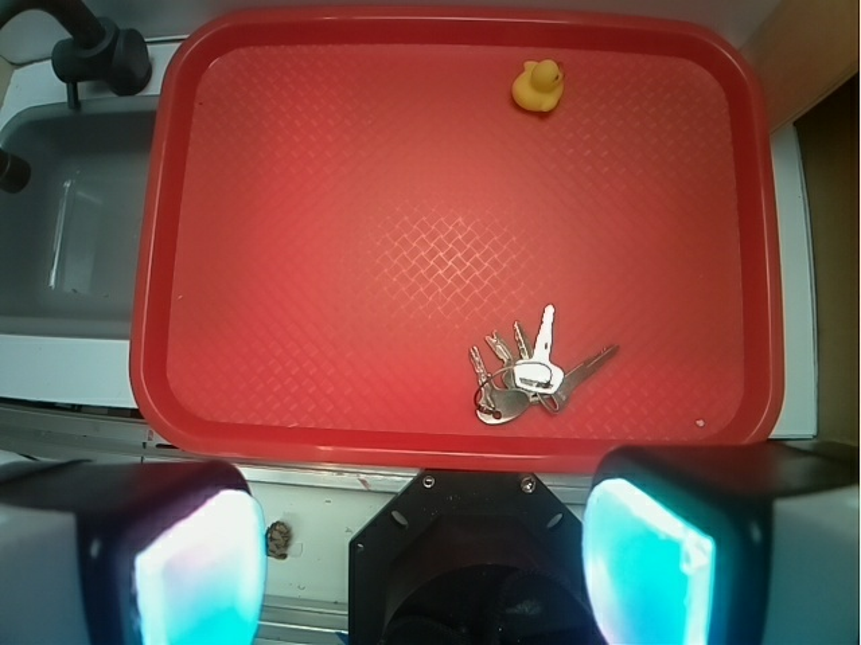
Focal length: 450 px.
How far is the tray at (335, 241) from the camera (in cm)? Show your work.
Actual size ≈ 42.8 cm
Edges: (143, 226), (776, 249)
Size in pixels = sqrt((776 - 143)^2 + (249 - 226)^2) = 633 px
Distance = focal length * actual size / size in pixels = 450 * 42.8 / 633 = 30.4 cm
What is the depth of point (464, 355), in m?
0.29
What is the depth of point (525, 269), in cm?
29.4
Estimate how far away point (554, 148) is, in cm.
30.2
